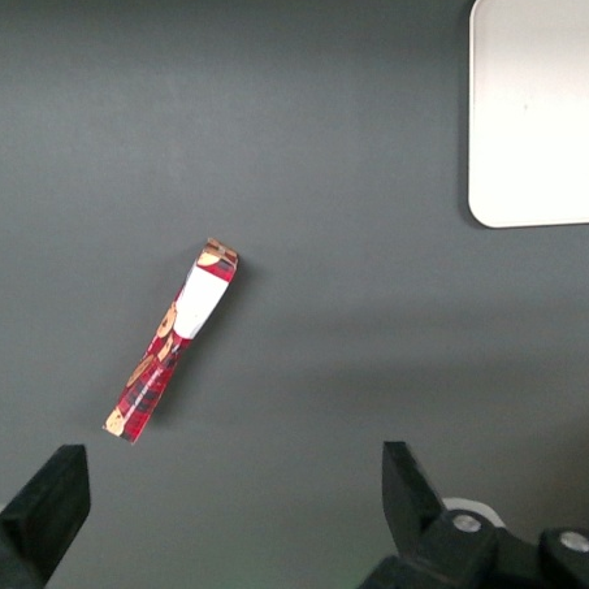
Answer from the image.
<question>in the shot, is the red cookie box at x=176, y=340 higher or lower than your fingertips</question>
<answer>Higher.</answer>
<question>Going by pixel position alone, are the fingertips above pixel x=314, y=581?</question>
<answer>Yes.</answer>
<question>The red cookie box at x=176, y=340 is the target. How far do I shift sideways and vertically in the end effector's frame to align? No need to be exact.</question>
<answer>8 centimetres left, then 7 centimetres down.</answer>
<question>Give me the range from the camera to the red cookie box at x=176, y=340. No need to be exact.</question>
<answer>53 centimetres.</answer>
